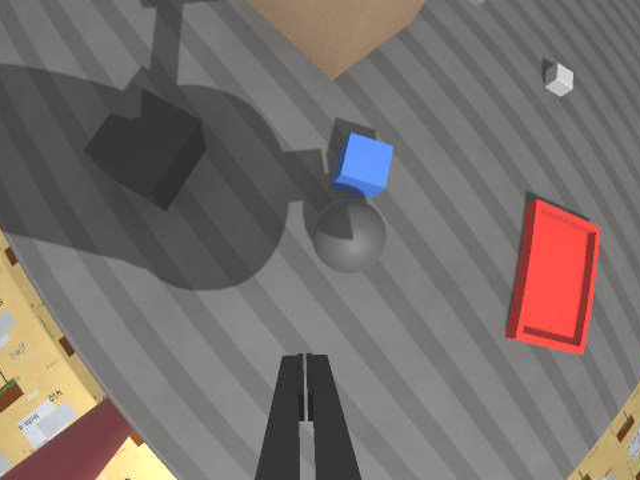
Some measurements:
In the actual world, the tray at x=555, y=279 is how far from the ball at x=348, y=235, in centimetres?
I'd say 16.8 cm.
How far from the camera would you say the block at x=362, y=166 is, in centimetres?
It's about 23.0 cm away.
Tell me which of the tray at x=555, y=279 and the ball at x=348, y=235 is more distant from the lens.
The tray is more distant.
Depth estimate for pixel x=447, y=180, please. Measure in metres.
Around 0.268 m.
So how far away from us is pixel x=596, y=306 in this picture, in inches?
Its depth is about 11.1 in.
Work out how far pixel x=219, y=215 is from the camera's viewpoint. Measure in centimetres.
That's 23.7 cm.
